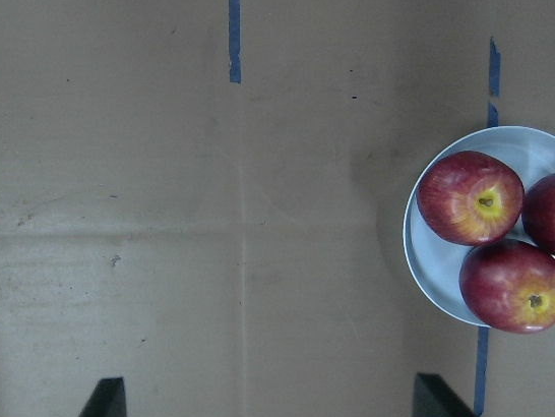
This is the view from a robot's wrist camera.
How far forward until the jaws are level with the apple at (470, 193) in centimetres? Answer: 21.9cm ahead.
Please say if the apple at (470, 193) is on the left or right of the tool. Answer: Going by the photo, right.
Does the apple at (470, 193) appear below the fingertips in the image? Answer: No.
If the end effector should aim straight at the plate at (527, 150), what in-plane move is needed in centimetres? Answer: That's 25.3cm right and 9.1cm up.
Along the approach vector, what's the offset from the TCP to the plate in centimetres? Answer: Roughly 27.9cm.
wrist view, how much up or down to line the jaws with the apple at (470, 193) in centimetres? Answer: Target offset 5.5cm up.
